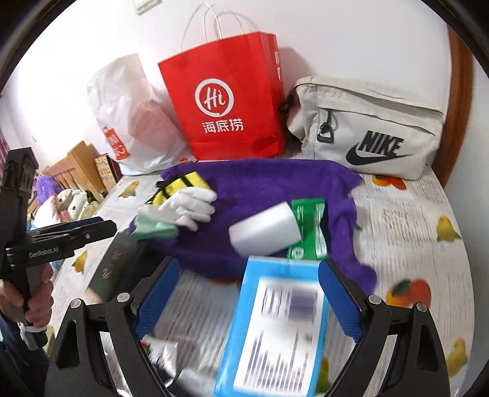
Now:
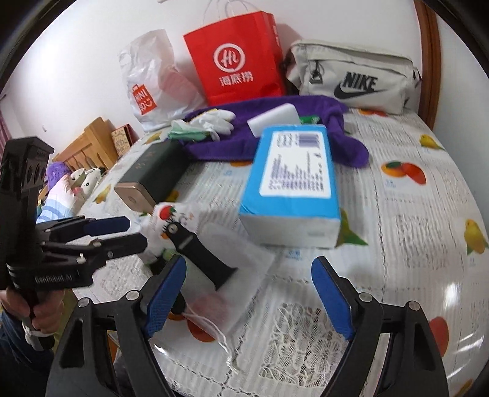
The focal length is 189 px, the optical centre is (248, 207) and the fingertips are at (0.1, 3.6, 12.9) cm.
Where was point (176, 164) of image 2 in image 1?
[147, 265]
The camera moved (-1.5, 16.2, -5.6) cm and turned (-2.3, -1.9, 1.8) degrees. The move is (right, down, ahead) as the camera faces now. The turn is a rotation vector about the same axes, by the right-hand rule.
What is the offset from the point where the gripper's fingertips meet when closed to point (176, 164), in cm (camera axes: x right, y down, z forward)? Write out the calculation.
Match in image 1: (147, 265)
Lens distortion: too large to triangulate
Depth by eye ≈ 30.2 cm
Right of the camera ≈ -12.4 cm
Down from the camera ≈ -7.4 cm
From the fingertips = (right, down, depth) - fingertips = (-12.4, -7.4, 30.2) - (0.1, 3.6, 12.9) = (-12.5, -11.0, 17.3) cm
If I closed now, would that point be between the fingertips? no
